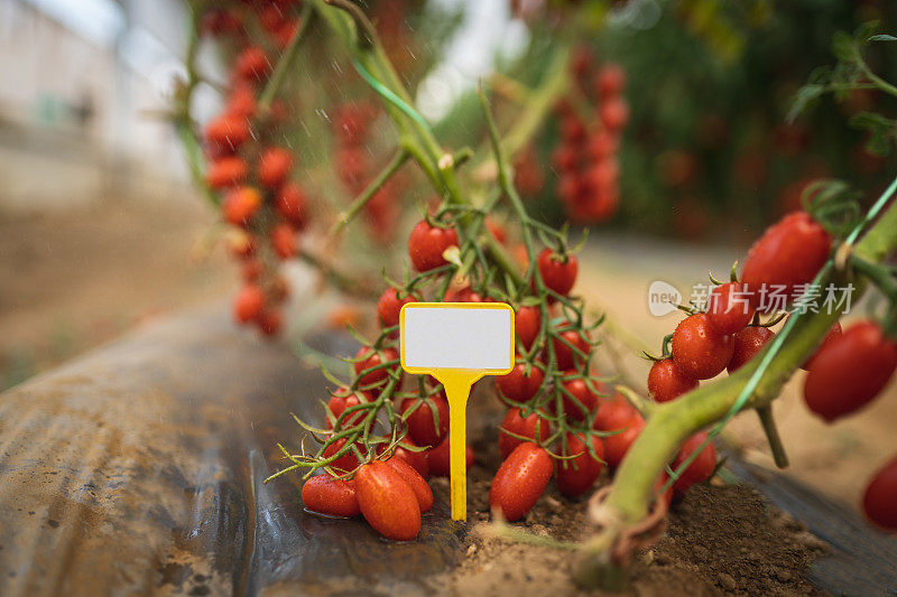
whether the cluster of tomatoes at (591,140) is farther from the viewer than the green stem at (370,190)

Yes.

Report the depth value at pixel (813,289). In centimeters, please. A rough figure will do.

About 36 cm.

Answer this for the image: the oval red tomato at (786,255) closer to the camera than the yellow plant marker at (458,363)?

Yes.

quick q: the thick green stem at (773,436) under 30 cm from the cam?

No.

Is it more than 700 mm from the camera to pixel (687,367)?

No.

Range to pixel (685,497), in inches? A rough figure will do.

About 19 in.

